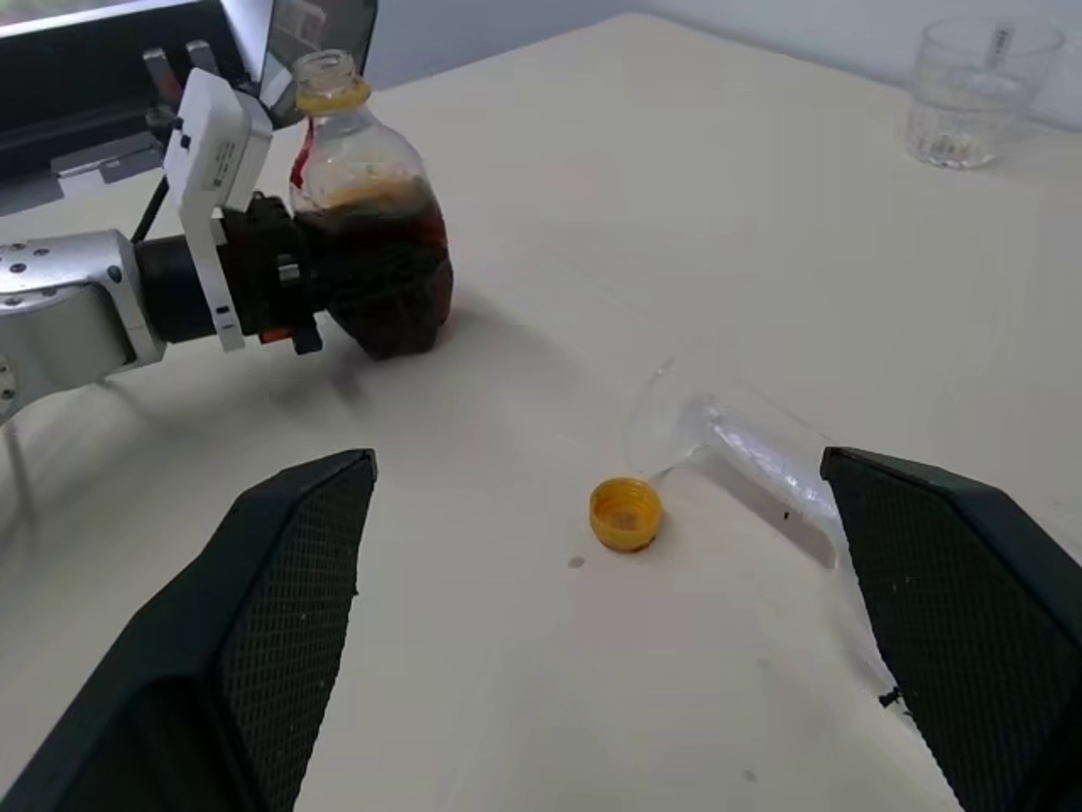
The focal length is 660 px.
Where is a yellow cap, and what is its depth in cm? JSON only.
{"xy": [626, 506], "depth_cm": 28.1}
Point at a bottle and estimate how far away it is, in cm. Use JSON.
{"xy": [366, 210], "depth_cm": 31.1}
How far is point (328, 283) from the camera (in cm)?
32.1
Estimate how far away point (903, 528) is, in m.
0.083
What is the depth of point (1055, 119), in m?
0.492
